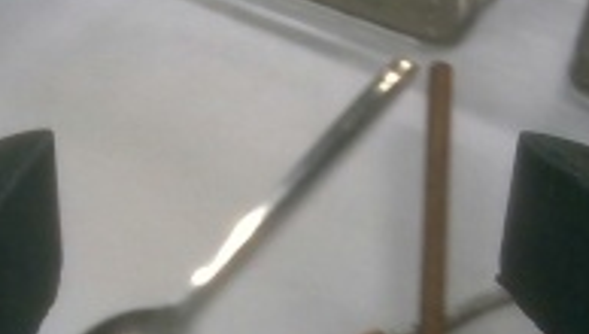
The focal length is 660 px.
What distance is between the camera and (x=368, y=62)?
10.33 inches

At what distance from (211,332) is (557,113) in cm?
13.9

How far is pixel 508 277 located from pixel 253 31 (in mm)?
196

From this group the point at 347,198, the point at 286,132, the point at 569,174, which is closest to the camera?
the point at 569,174

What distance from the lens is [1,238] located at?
7.4cm

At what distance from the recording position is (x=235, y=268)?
0.699ft

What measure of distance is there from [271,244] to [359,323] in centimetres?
3.8

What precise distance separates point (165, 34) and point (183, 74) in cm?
2.8

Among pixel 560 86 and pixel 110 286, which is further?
pixel 560 86

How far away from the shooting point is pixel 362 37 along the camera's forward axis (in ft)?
0.890

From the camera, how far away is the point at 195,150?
0.800 feet

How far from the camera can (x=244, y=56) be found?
0.272 m

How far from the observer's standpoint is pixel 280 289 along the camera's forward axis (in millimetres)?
208

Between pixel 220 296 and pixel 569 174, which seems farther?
pixel 220 296

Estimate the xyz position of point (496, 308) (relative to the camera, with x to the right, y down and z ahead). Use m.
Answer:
(0.057, 0.040, 0.198)

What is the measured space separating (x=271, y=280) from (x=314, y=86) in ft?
0.274

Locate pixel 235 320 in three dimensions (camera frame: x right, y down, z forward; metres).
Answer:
(-0.019, 0.046, 0.203)

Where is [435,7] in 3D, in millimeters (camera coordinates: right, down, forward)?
(51, -59, 247)

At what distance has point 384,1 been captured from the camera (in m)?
0.259

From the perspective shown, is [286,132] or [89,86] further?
[89,86]

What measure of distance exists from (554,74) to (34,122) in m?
0.201

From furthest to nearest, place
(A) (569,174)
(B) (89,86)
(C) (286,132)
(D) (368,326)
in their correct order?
(B) (89,86) → (C) (286,132) → (D) (368,326) → (A) (569,174)

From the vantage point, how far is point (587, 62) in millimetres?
230
